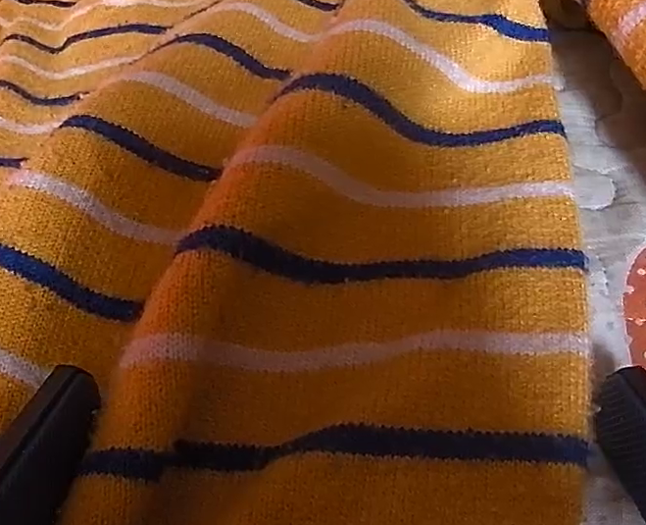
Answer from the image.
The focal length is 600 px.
Relative to the camera, the sweater at (165, 208) sits at a depth of 13.8 centimetres.
From the lens, the spot at pixel (480, 1) is about 16.1 centimetres away.
The z-distance from the camera to the spot at pixel (162, 153) is 14.4 centimetres.
The spot at pixel (12, 429) appears at a camera distance of 8.5 centimetres.
The spot at pixel (25, 165) lies at roughly 13.4 centimetres from the camera.
In camera coordinates, the spot at pixel (161, 97) has a depth of 15.1 centimetres.
